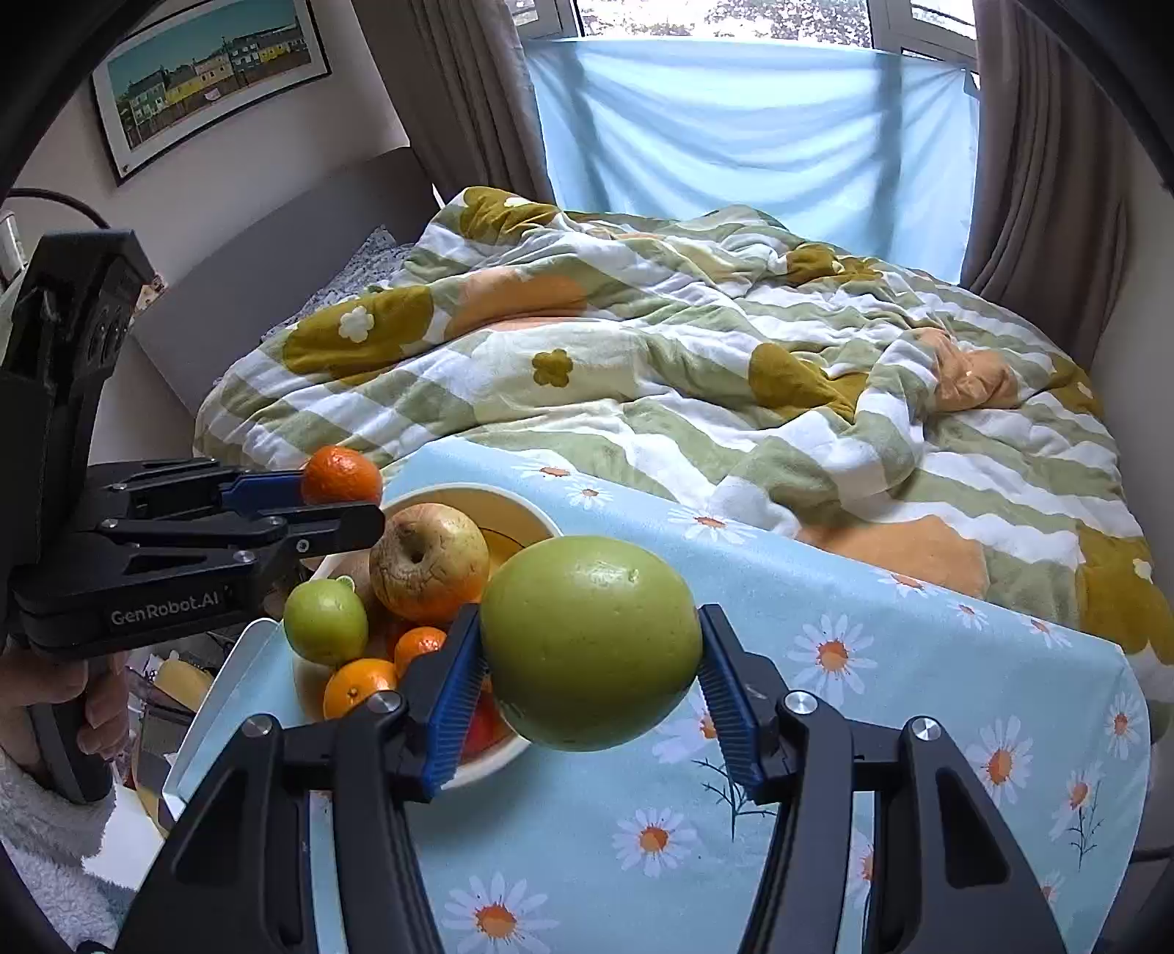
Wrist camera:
Hey, can you tell me if the green apple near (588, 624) is wider than 10cm? -> nope
Along the camera's axes, how far is it from the green apple near (588, 624) to the bowl near (507, 518) in each of left/right, up/down and forward/back? I need it in cm. -> 5.2cm to the left; 1.5cm up; 19.6cm forward
